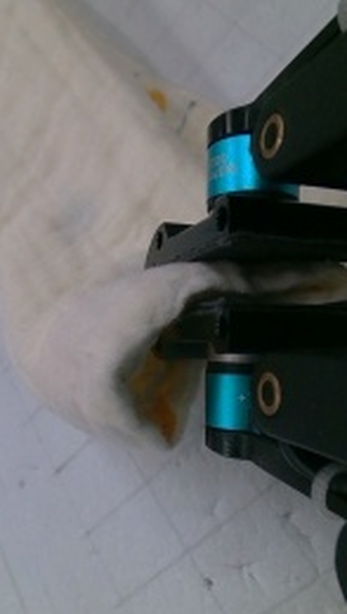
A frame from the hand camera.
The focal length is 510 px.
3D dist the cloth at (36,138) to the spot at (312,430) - 115 mm
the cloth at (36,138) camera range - 143 mm
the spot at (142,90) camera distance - 127 mm
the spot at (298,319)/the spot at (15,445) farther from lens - the spot at (15,445)
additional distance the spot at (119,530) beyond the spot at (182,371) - 28 mm
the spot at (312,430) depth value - 61 mm
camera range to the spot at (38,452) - 151 mm
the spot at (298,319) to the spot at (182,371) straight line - 31 mm
